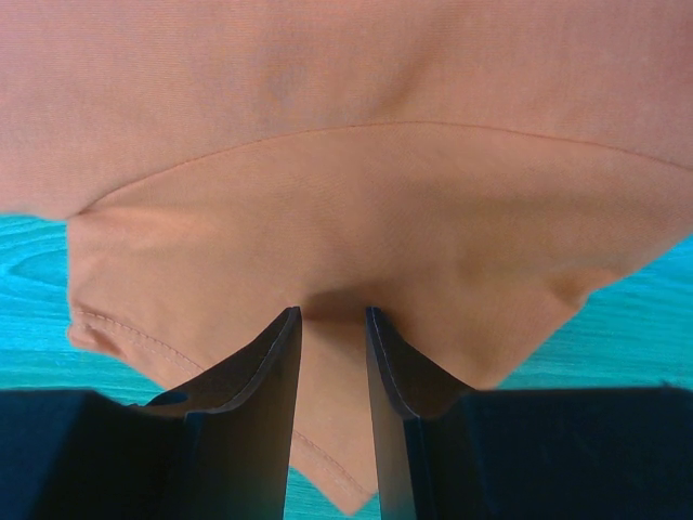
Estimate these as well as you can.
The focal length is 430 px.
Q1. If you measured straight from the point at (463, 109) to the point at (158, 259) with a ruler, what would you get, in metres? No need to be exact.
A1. ~0.13 m

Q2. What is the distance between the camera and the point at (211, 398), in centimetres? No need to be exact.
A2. ~7 cm

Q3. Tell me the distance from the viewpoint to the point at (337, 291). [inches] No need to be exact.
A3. ~6 in

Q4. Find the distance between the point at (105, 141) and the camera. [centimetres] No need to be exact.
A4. ~15 cm

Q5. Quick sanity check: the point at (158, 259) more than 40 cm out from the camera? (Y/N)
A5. N

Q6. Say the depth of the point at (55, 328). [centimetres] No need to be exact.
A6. ~20 cm

